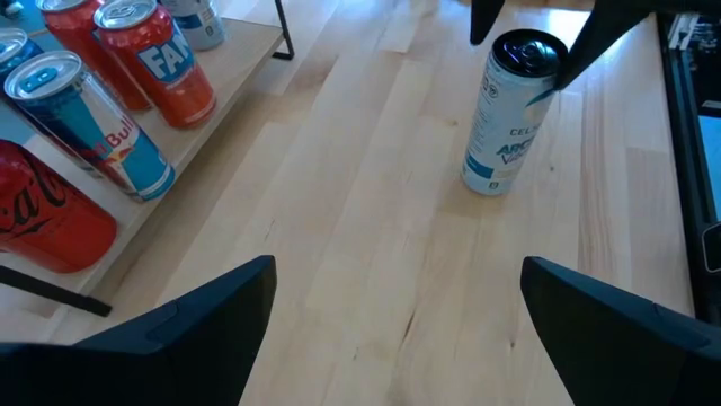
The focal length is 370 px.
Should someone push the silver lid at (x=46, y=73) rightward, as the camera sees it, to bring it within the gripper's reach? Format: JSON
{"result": "yes"}
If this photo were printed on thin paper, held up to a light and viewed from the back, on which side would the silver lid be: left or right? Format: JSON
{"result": "right"}
